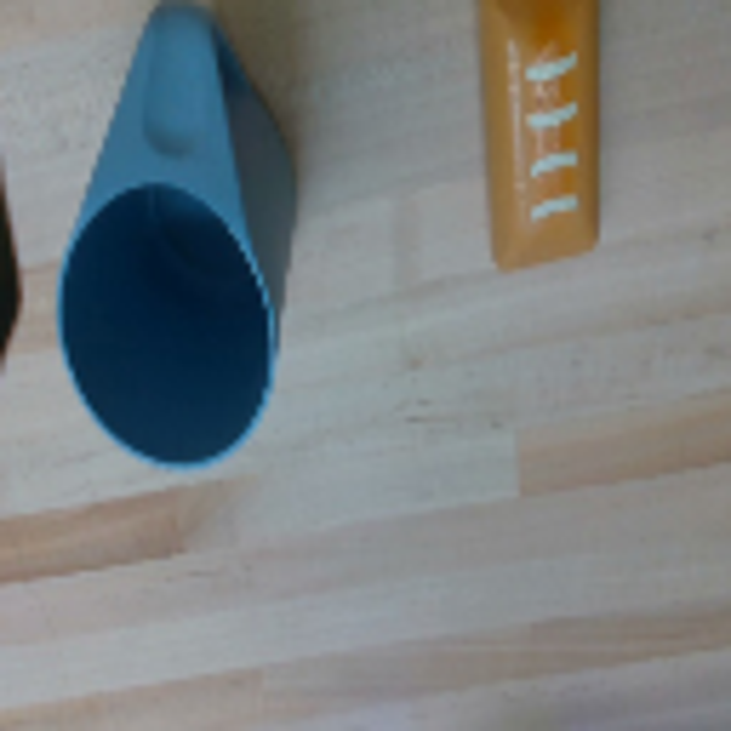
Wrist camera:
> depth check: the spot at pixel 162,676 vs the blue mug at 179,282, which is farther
spot at pixel 162,676
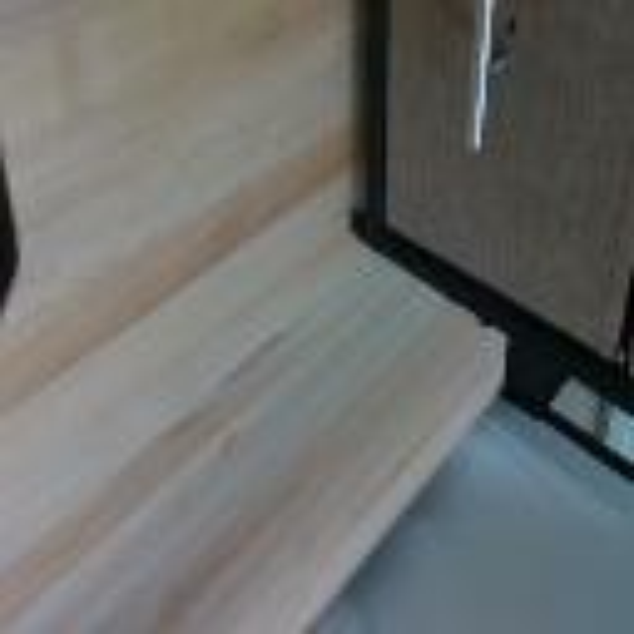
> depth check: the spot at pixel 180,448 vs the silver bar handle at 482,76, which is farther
spot at pixel 180,448
